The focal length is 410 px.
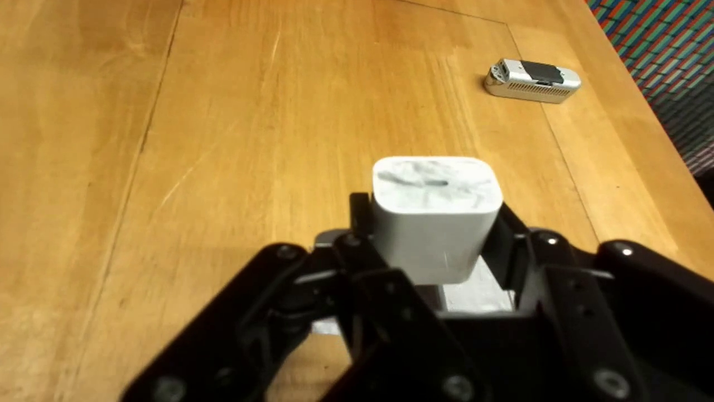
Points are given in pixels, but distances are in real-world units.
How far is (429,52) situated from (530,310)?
1.002ft

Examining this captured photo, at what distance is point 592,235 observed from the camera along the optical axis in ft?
0.982

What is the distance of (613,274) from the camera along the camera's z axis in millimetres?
117

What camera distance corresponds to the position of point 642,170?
14.25 inches

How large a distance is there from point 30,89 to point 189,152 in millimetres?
95

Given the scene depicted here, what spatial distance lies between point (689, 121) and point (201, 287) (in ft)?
4.562

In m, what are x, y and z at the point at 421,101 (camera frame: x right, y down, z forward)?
(0.050, -0.081, 0.326)

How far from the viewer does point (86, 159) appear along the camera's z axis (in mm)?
219

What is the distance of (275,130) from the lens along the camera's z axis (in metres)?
0.267

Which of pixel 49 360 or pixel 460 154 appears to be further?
pixel 460 154

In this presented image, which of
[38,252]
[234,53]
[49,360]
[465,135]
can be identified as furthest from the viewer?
[465,135]

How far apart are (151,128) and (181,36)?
88 millimetres

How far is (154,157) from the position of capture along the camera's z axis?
232 millimetres

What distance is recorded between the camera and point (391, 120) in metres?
0.304

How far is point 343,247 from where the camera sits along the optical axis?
12.1 centimetres

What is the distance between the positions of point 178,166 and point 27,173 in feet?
0.230

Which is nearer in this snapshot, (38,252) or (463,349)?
(463,349)

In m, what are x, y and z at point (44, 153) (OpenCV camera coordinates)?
(-0.165, -0.026, 0.215)

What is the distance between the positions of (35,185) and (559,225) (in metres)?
0.320

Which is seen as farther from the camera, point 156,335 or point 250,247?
point 250,247

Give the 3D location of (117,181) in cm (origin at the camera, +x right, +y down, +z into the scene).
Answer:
(-12.8, -1.1, 21.8)

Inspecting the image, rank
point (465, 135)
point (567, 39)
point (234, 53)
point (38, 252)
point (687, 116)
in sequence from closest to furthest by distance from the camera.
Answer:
point (38, 252), point (234, 53), point (465, 135), point (567, 39), point (687, 116)

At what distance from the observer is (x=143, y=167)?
8.94 inches
